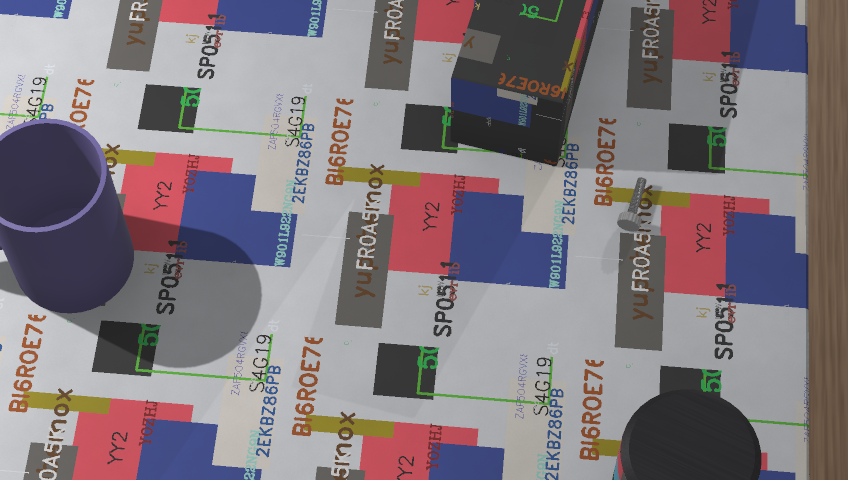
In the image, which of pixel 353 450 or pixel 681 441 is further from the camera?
pixel 353 450

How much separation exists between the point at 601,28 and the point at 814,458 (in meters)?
0.869

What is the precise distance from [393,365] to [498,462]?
0.088 metres

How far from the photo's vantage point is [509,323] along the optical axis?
112.8 cm

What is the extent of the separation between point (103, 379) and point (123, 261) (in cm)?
7.2

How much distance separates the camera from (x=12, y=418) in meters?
1.102

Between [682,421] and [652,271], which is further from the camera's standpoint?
[652,271]

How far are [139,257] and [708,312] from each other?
0.352 m

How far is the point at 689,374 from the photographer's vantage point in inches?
43.76

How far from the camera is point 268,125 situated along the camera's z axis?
3.916ft

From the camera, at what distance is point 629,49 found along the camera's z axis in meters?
1.218

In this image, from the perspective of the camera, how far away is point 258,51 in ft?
4.001

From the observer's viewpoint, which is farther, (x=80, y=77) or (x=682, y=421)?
(x=80, y=77)

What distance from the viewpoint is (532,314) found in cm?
113.0

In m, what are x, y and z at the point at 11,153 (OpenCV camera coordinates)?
(-0.241, -0.050, 1.083)

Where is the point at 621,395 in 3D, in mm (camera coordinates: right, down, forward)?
(118, 93, 1106)

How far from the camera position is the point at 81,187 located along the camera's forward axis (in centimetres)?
113.7
